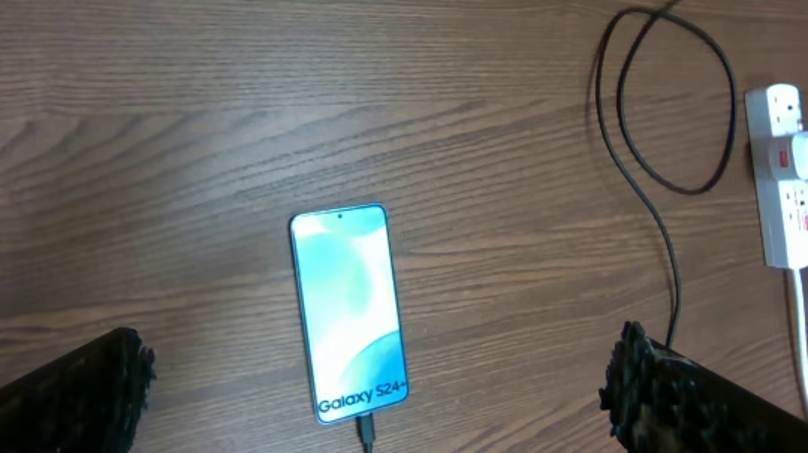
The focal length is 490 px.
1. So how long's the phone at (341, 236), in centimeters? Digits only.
15.7
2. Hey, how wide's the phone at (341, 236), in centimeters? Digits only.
7.4
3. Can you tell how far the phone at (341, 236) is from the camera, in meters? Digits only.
0.369
